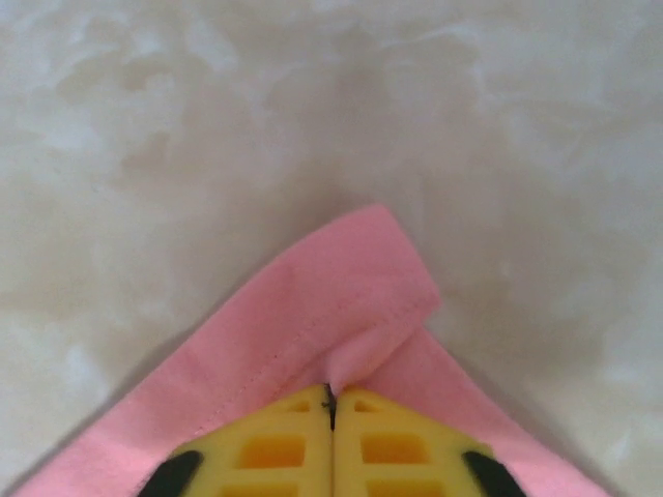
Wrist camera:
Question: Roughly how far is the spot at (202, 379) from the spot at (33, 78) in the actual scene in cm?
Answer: 7.9 cm

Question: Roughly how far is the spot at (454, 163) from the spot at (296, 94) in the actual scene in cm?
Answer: 3.8 cm

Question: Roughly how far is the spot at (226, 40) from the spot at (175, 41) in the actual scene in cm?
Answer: 1.2 cm

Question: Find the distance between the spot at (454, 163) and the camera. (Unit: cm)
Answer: 9.0 cm

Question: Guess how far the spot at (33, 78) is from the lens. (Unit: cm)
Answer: 9.2 cm

